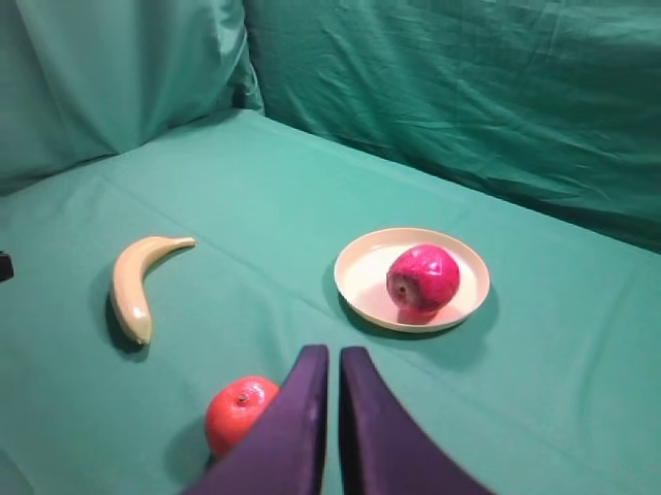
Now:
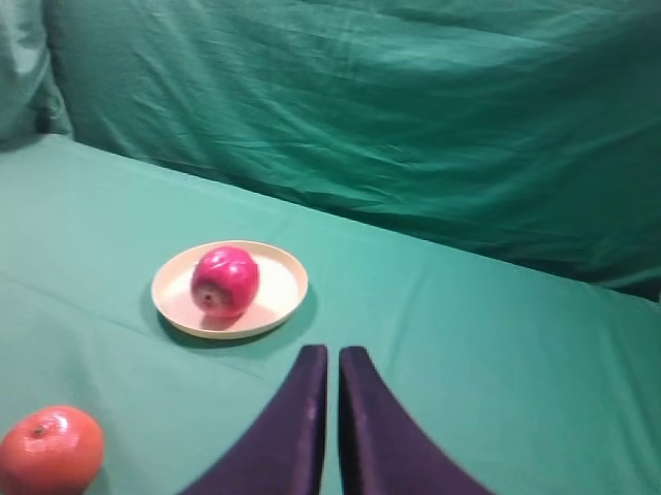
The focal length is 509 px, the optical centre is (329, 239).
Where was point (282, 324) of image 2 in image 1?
[460, 324]
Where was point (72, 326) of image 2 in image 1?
[265, 300]
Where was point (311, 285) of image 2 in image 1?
[493, 285]
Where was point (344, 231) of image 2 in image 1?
[529, 224]
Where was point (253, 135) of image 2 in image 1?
[435, 115]
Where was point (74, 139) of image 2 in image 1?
[264, 114]
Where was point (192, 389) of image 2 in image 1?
hidden
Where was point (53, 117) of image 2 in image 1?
[247, 93]
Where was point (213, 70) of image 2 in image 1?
[400, 48]
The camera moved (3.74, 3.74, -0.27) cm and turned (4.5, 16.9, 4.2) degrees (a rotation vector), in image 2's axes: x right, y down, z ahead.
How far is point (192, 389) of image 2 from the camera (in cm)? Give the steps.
Same point in image 1: hidden, so can't triangulate
Depth ≈ 51.4 cm
